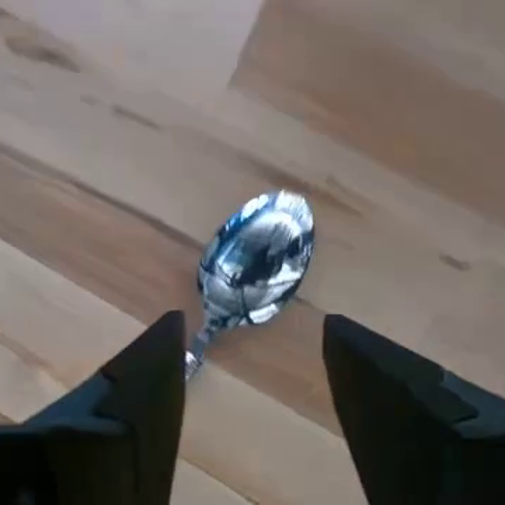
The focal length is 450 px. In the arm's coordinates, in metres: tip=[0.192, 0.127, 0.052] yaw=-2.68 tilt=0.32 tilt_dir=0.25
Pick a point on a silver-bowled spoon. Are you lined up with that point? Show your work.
Silver-bowled spoon: at (257, 254)
Where the gripper would land: (301, 264)
Offset right in the picture ≈ -0.016 m
Offset up in the picture ≈ 0.002 m
Picture right, in the arm's axes = (cos(yaw), sin(yaw)) = (cos(-2.68), sin(-2.68)) = (-0.895, -0.445)
Picture up, in the arm's axes = (-sin(yaw), cos(yaw)) = (0.445, -0.895)
Move = offset right × picture right + offset up × picture up = -0.016 × (-0.895, -0.445) + 0.002 × (0.445, -0.895) = (0.015, 0.005) m
Goal = tip + move = (0.192, 0.127) + (0.015, 0.005) = (0.207, 0.132) m
Distance to move = √(0.015² + 0.005²) = 0.016 m
Lined up (within 0.02 m)? 0.016 < 0.02, so yes
